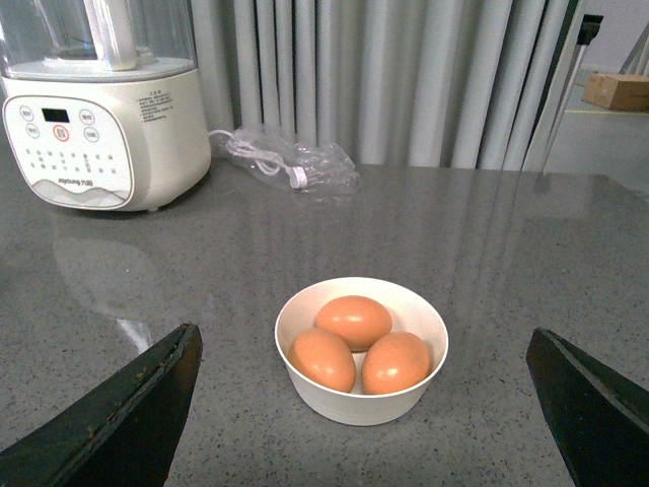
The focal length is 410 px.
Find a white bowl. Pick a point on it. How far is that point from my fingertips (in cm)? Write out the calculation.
Where the fingertips would meet: at (356, 339), depth ≈ 10.0 cm
White bowl: at (362, 407), depth ≈ 24.4 cm
Forward = object depth - fingertip depth = 24.4 - 10.0 = 14.4 cm
Right of the fingertips ≈ 1.5 cm
Down from the fingertips ≈ 7.4 cm
Total distance = √(forward² + right² + down²) = √(14.4² + 1.5² + 7.4²) = 16.3 cm
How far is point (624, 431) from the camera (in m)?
0.07
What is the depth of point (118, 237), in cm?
48.2
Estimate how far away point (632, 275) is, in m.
0.42
